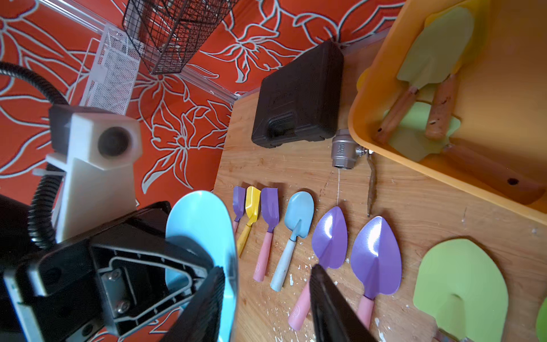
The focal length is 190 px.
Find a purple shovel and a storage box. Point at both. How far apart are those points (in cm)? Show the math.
Purple shovel: at (377, 266), depth ≈ 28.6 cm
Storage box: at (485, 91), depth ≈ 24.2 cm
Gap in the image plane ≈ 25.3 cm
Depth gap = 28.6 − 24.2 = 4.4 cm
Distance = √(gap in the image plane² + depth gap²) = √(25.3² + 4.4²) = 25.7 cm
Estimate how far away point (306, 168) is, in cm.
44.1
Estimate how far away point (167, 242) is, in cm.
12.7
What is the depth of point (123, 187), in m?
0.148
